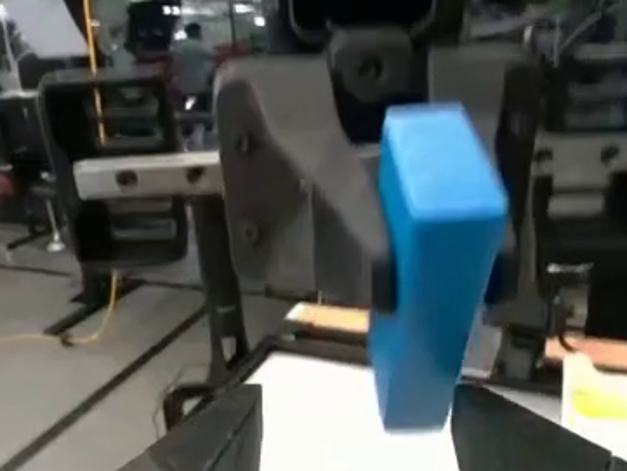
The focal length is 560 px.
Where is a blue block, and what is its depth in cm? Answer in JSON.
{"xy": [443, 199], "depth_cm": 7.8}
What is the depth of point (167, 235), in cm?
17.7
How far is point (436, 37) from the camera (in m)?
0.159
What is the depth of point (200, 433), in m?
0.083
